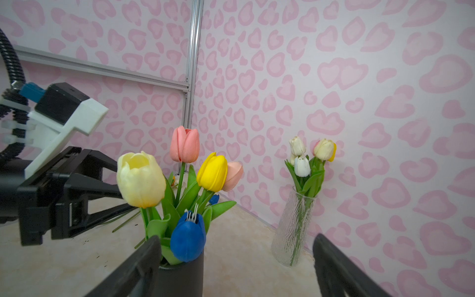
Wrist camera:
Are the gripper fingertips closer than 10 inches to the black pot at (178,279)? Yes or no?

Yes

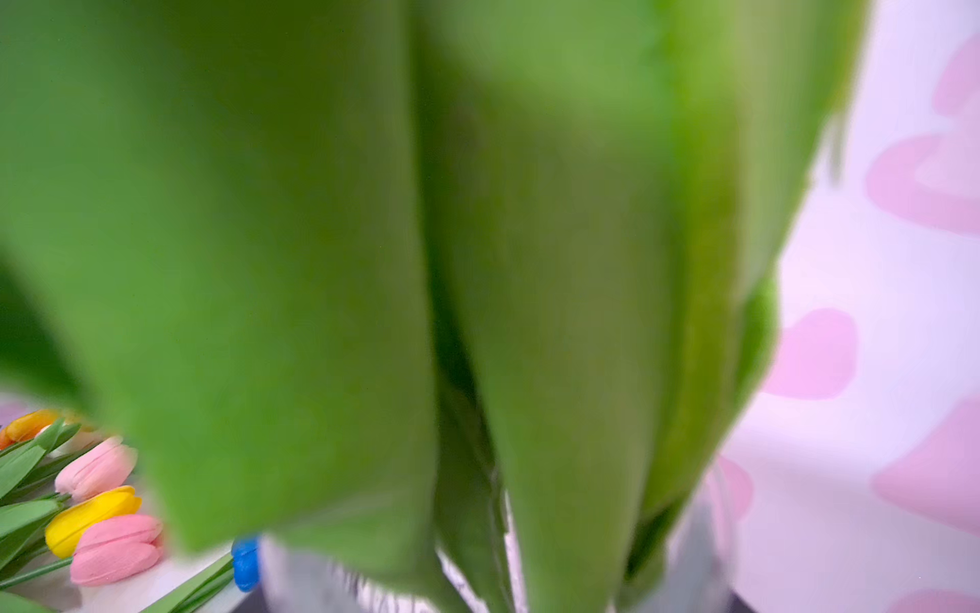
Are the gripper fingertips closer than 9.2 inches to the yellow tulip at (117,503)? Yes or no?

No

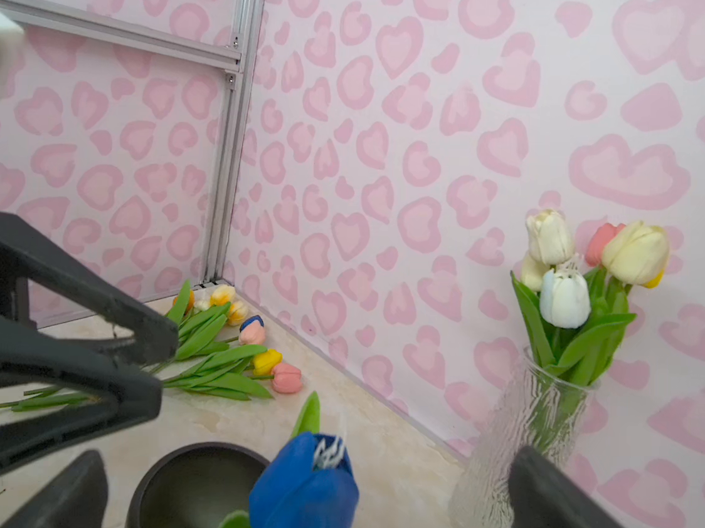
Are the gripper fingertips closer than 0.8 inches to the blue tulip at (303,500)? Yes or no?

No

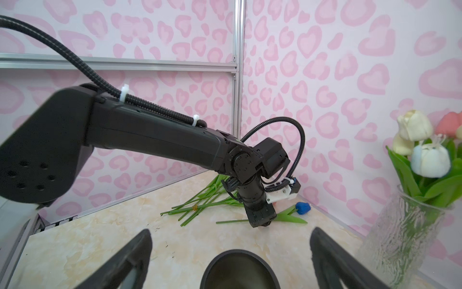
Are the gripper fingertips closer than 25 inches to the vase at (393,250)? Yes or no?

Yes

